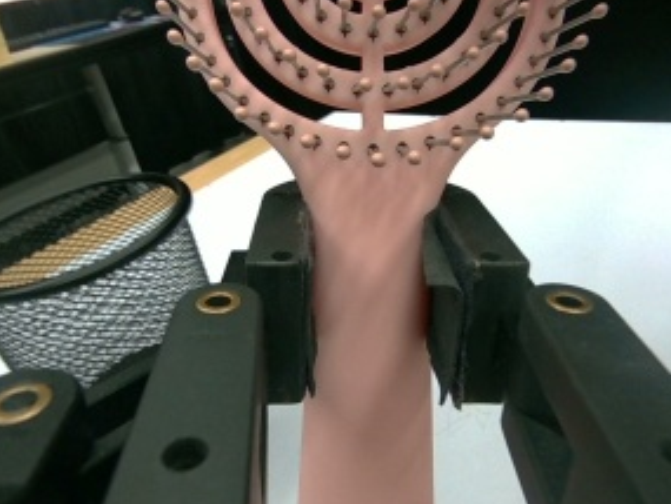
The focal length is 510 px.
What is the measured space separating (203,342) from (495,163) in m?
0.380

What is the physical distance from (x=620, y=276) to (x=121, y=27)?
1.412m

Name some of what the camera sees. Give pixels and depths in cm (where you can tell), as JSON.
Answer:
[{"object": "black mesh cup", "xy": [74, 276]}, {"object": "pink plastic hairbrush", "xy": [368, 199], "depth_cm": 9.2}]

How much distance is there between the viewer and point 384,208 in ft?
0.300

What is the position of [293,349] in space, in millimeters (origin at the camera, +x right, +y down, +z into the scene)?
(-7, 15, 80)

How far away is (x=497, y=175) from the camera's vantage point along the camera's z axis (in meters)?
0.389

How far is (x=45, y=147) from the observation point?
1623mm

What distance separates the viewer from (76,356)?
174 millimetres

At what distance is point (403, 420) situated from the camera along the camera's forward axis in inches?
3.70

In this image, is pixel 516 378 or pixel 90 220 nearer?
pixel 516 378

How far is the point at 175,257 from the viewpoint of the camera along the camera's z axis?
181mm

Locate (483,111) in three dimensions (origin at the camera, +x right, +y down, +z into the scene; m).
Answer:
(0.025, -0.024, 0.087)

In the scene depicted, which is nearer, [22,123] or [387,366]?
[387,366]

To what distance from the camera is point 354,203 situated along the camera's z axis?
9.2 centimetres

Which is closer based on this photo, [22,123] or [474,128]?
[474,128]

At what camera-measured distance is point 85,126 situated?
167.8 cm

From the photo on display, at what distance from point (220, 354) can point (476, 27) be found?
66 mm

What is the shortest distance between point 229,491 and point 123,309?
13.7 cm
